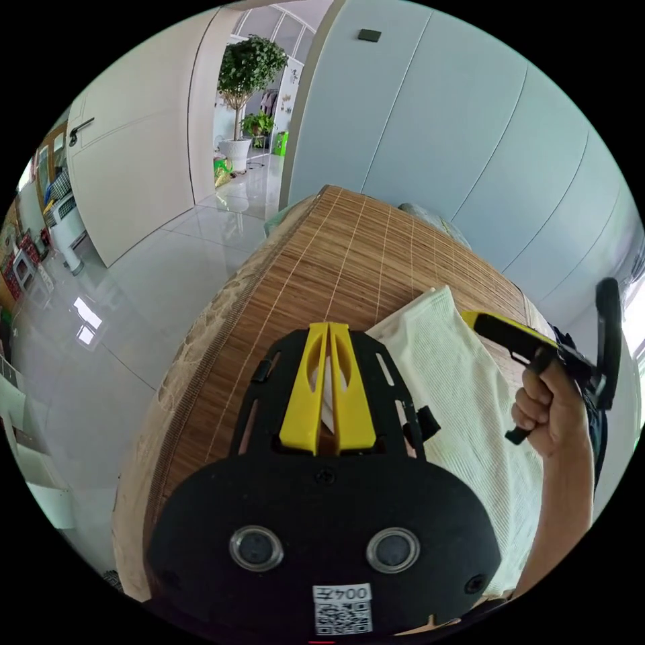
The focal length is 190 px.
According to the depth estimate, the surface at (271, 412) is 7 centimetres from the camera.
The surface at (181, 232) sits 127 centimetres from the camera.
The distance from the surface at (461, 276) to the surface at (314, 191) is 120 centimetres.
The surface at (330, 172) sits 103 centimetres from the camera.
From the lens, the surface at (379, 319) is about 32 centimetres away.
